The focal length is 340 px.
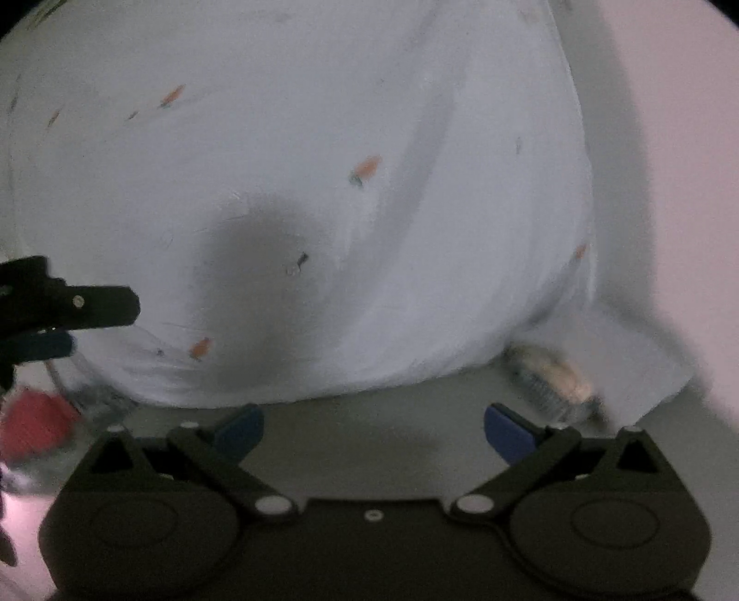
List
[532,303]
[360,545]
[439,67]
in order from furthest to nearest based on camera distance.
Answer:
[532,303] > [439,67] > [360,545]

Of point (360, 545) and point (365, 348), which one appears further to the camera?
point (365, 348)

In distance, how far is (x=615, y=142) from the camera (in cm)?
51.7

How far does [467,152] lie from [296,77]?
0.368 m

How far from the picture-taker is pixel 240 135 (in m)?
0.560

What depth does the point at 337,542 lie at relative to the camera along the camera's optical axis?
0.047 metres

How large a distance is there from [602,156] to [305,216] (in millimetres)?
651

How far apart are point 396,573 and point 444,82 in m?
0.723

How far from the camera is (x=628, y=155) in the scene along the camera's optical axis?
49.8cm

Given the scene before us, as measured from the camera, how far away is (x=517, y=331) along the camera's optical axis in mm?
703

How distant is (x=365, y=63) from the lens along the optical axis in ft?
1.734

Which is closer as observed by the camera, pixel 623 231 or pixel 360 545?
pixel 360 545

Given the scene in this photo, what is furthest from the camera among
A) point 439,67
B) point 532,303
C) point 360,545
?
point 532,303

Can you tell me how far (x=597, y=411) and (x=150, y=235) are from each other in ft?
3.081

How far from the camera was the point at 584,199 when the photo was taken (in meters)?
0.647

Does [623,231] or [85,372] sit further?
[85,372]

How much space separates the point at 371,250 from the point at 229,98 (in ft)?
1.438

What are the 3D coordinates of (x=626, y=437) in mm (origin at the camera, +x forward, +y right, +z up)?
(74, 70, -33)

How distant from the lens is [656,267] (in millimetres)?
514

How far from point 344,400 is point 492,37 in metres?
0.857

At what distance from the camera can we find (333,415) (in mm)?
645

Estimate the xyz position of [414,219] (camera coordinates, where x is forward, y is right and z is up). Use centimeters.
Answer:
(61.6, 7.0, 18.9)

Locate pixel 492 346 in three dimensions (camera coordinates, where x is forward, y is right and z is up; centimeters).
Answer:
(70.5, 24.6, -5.2)
